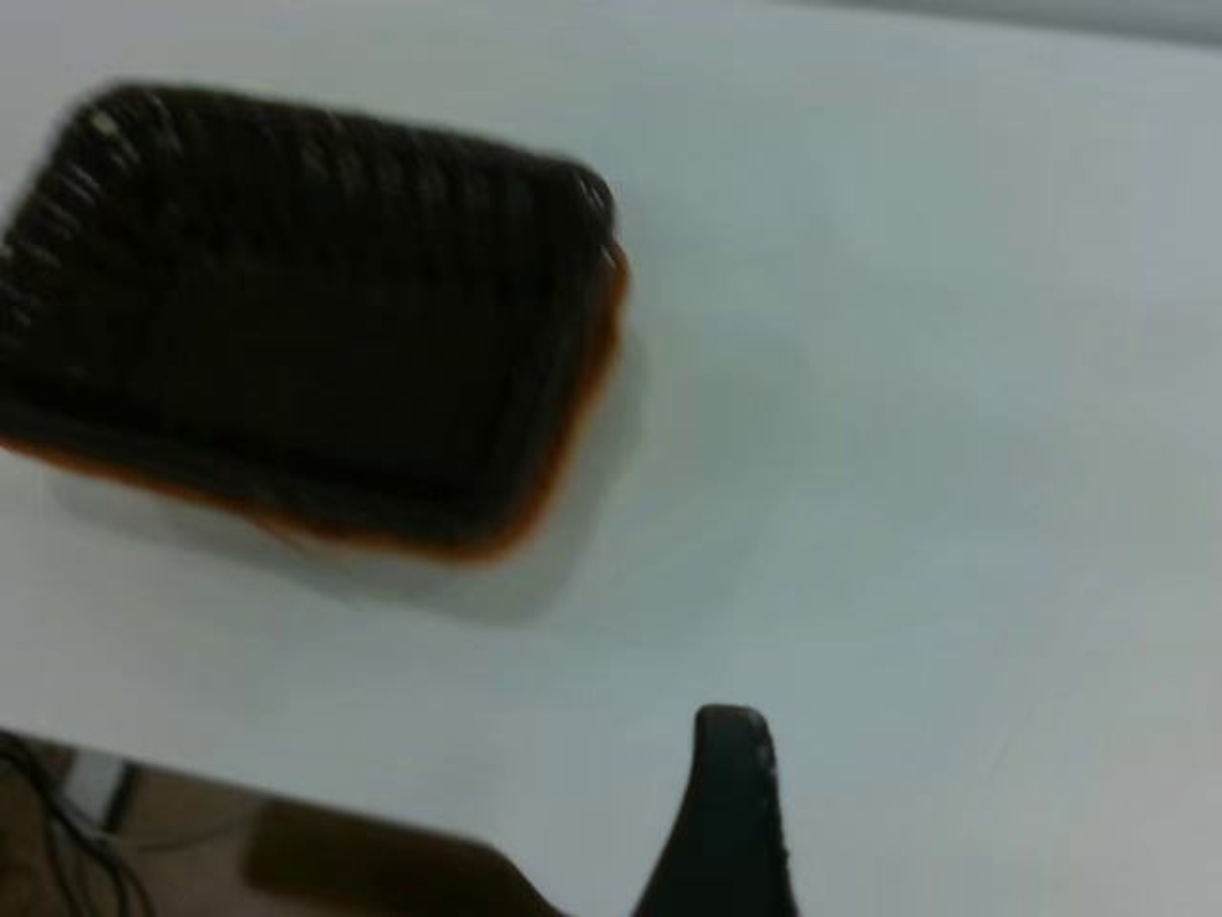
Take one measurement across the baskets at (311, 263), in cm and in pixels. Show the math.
Actual span ≈ 20.0 cm
Opposite edges: (265, 508), (341, 112)
Span in the image = √((341 - 265)² + (508 - 112)²) = 403 px
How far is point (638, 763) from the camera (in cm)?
55.4
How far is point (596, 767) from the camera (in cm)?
55.5
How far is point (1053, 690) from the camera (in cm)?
55.3
